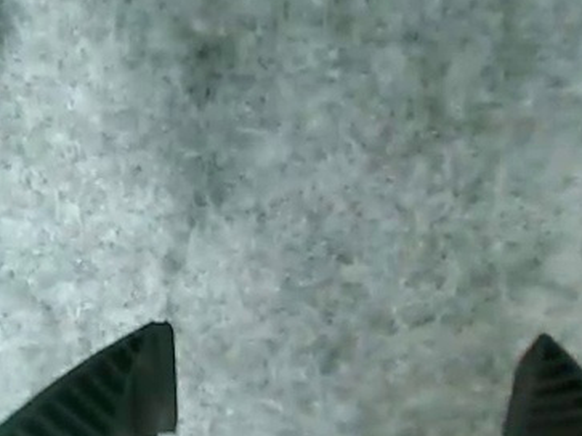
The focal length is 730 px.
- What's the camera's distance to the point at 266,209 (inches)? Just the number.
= 5.8
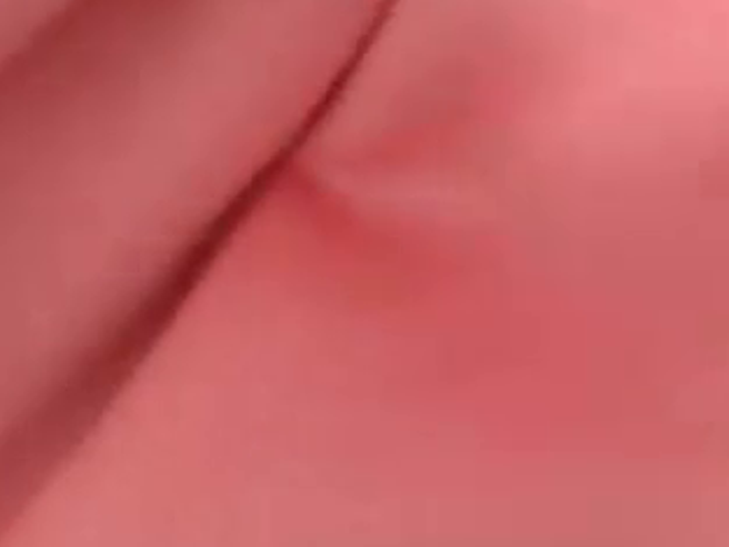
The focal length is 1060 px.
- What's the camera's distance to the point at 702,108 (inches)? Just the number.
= 3.9
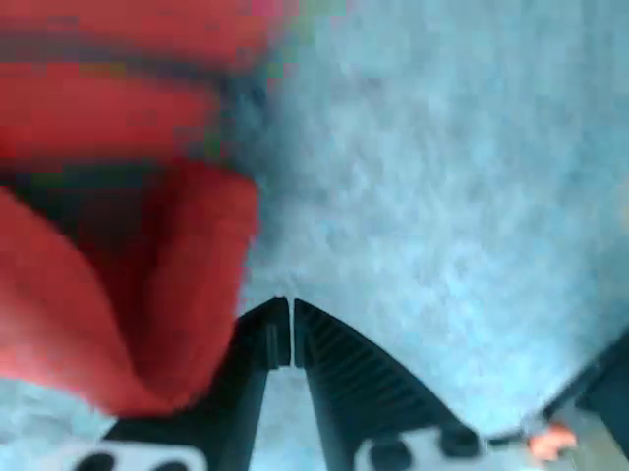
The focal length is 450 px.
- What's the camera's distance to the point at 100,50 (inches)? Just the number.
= 3.2
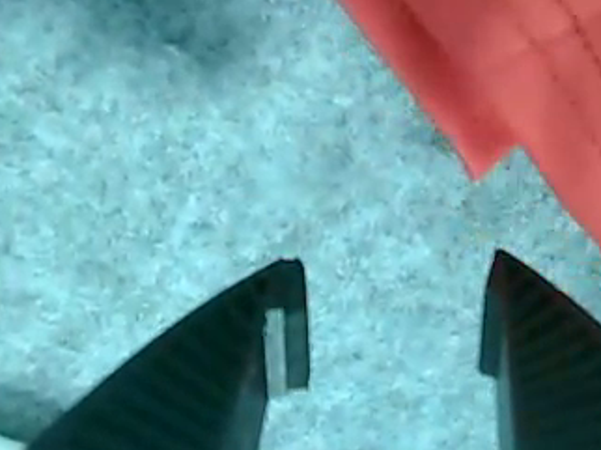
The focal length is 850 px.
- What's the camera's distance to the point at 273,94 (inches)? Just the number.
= 5.7
